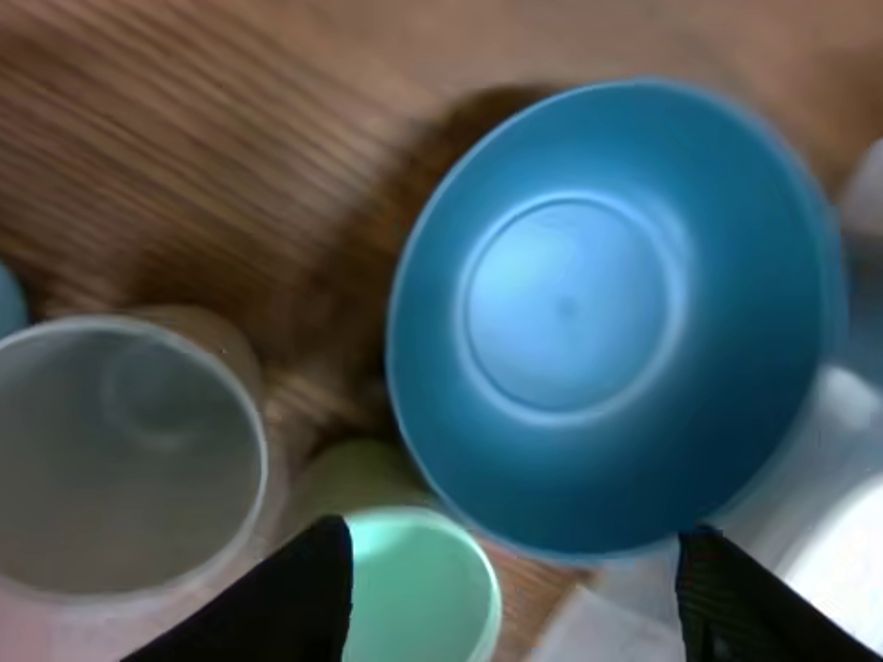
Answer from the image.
> To slide the large blue bowl @ (617,302) toward the centre of the photo, which side of it should I push, right or left?
Right
> Looking at this photo's reflection in a mirror, which side of the picture is the large blue bowl @ (617,302) on, left or right?
Left
